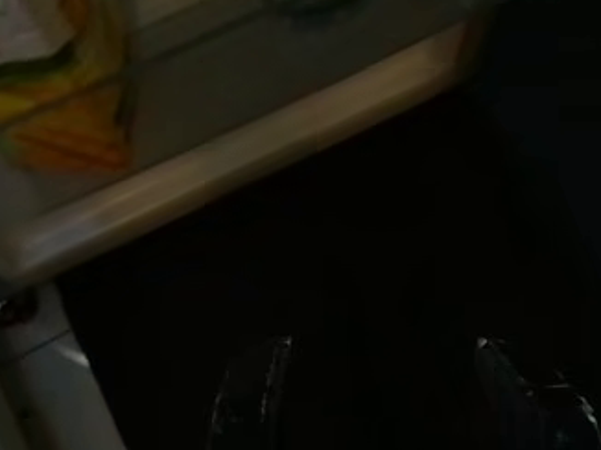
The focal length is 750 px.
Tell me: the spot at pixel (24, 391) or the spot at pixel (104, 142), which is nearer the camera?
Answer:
The spot at pixel (104, 142) is the nearer one.
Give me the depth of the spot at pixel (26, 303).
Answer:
68.3 centimetres from the camera.
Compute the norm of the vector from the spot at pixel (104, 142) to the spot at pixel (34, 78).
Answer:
Roughly 7.1 centimetres in a straight line.
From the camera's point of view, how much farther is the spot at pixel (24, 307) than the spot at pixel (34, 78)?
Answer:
36.4 centimetres farther.
